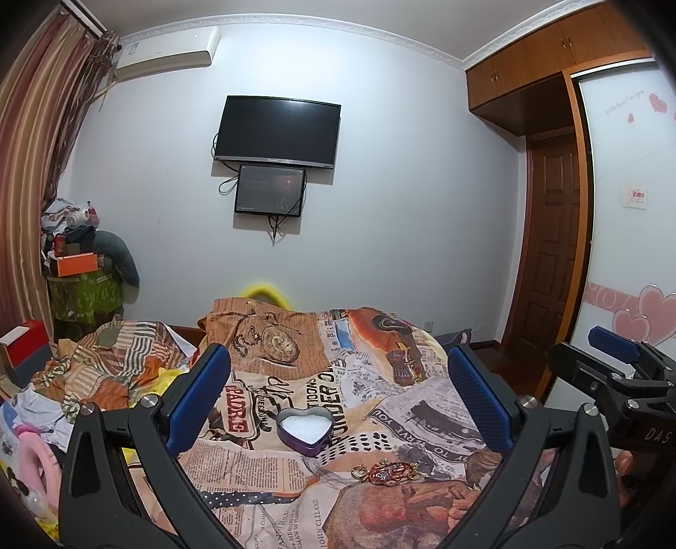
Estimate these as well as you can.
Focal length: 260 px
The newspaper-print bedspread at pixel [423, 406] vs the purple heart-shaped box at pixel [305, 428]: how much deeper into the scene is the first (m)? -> The distance from the camera to the newspaper-print bedspread at pixel [423, 406] exceeds that to the purple heart-shaped box at pixel [305, 428] by 0.07 m.
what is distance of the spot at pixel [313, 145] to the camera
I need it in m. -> Measured from the camera, the spot at pixel [313, 145] is 1.42 m away.
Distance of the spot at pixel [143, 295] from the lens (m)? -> As far as I can tell, the spot at pixel [143, 295] is 1.40 m from the camera.
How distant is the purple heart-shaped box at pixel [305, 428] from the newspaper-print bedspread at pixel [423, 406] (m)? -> distance from the newspaper-print bedspread at pixel [423, 406] to the purple heart-shaped box at pixel [305, 428] is roughly 0.24 m
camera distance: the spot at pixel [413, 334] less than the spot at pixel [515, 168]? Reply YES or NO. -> YES
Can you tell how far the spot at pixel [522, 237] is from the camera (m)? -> As far as I can tell, the spot at pixel [522, 237] is 1.85 m from the camera.
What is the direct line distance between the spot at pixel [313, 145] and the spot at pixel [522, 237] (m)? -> The estimated distance from the spot at pixel [522, 237] to the spot at pixel [313, 145] is 1.87 m.
